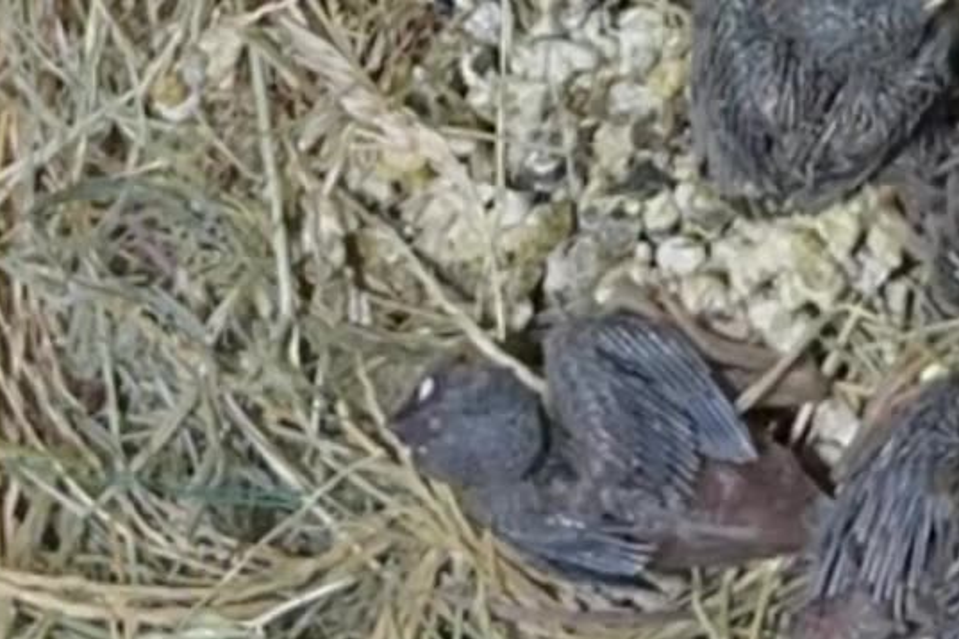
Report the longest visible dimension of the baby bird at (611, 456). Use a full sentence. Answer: The physical length of the baby bird at (611, 456) comes to roughly 4.5 cm.
